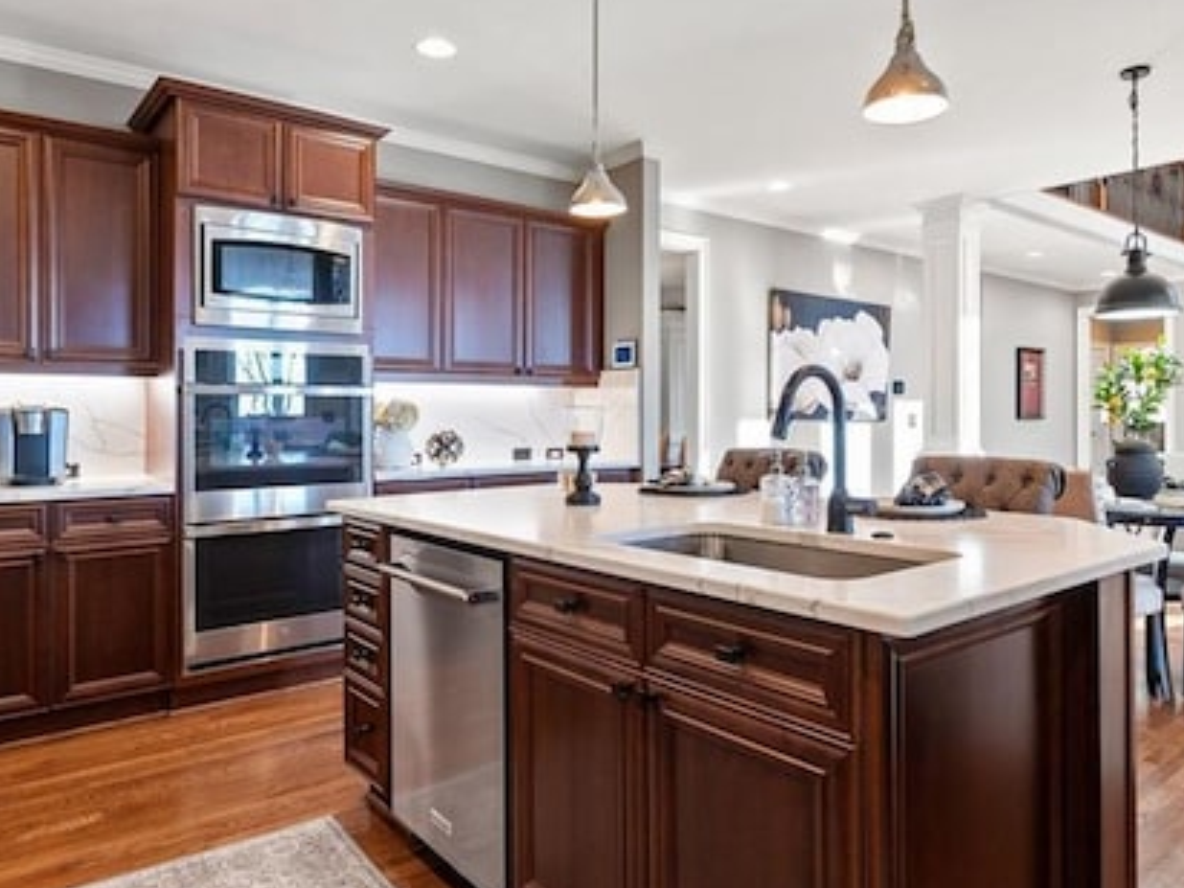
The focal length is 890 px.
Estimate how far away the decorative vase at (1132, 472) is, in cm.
409.6
